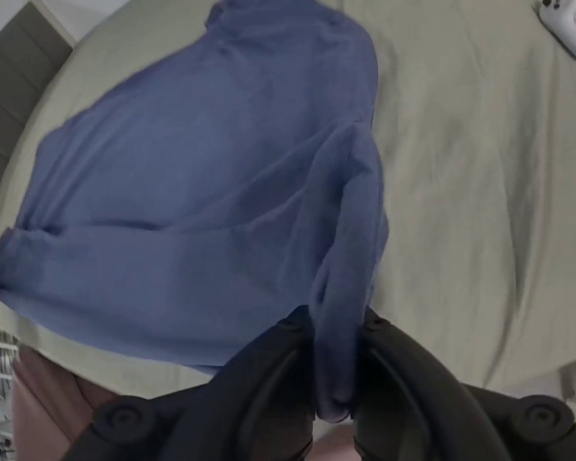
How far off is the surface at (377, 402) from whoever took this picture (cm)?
Somewhere near 7.1 cm.
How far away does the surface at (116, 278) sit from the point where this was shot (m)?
That's 0.228 m.
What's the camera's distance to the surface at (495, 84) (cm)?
Maybe 16.8 cm.
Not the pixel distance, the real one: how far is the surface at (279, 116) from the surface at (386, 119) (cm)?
Roughly 8.9 cm.
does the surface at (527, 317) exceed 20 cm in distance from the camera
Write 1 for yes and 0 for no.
0
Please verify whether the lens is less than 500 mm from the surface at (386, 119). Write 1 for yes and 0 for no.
1
